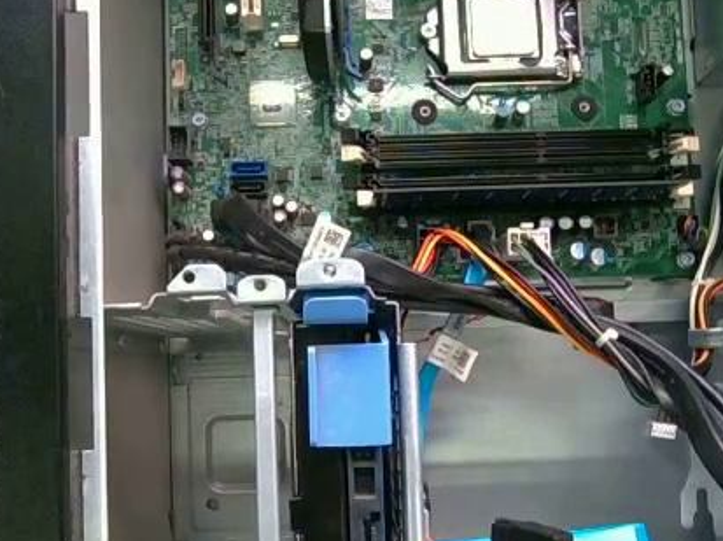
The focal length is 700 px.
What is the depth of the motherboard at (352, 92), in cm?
32.8
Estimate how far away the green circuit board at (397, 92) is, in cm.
32.8
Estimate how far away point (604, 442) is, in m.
0.33
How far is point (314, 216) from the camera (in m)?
0.32
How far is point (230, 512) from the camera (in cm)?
32.6
